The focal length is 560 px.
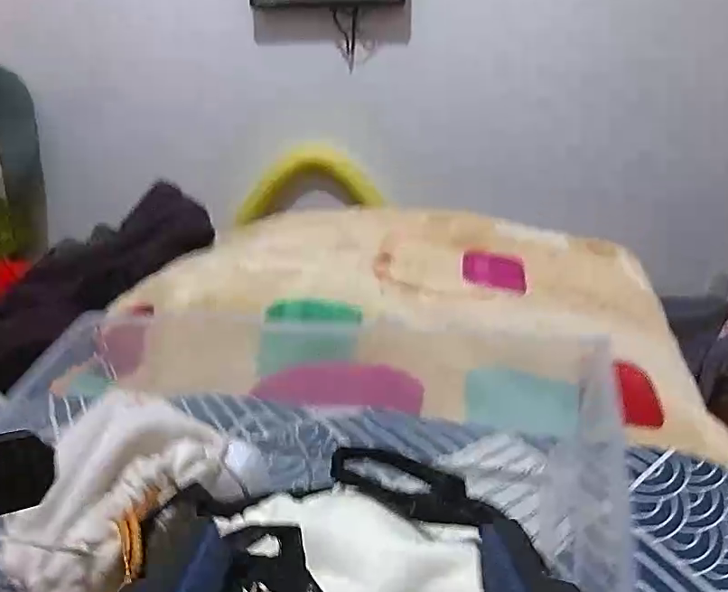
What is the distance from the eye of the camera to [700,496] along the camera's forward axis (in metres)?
0.221

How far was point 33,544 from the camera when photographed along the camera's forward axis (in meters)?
0.157

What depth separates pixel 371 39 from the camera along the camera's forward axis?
1382 millimetres

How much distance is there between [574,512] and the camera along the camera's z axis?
204mm

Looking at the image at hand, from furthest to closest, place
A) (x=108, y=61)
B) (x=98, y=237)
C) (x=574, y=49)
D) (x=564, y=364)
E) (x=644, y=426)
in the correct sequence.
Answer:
(x=108, y=61)
(x=574, y=49)
(x=98, y=237)
(x=644, y=426)
(x=564, y=364)

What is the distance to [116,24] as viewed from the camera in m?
1.400

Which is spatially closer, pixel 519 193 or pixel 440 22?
pixel 440 22

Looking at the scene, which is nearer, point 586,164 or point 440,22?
point 440,22

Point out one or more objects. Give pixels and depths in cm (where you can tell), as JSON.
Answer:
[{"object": "white drawstring pouch", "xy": [111, 503], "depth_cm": 17.3}, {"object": "clear plastic box", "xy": [599, 467]}]

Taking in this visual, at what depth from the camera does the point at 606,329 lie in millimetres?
632

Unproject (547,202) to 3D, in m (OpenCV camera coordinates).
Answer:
(0.517, -0.277, 1.521)

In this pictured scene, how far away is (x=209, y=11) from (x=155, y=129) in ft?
1.275

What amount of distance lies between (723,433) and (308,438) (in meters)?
0.453

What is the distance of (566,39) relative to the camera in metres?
1.316

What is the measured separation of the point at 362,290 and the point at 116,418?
1.473 feet

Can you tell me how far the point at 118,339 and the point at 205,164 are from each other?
141.6 cm

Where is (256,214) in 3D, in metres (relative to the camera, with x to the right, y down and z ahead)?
(-0.311, -0.243, 1.610)

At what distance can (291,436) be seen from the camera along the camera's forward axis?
274 mm
